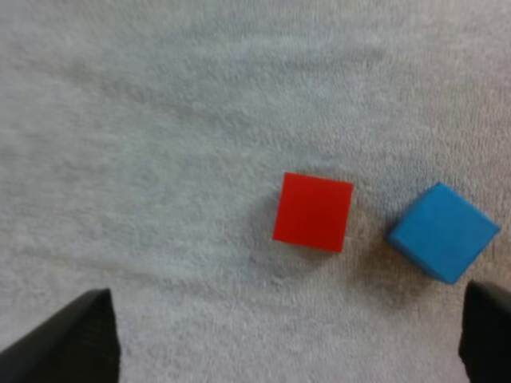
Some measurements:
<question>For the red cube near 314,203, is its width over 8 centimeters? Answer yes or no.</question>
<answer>no</answer>
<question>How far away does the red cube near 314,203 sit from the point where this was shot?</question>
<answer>about 26 centimeters</answer>
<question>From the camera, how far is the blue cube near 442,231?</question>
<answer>about 26 centimeters</answer>
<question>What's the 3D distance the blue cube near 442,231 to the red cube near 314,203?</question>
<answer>about 7 centimeters</answer>
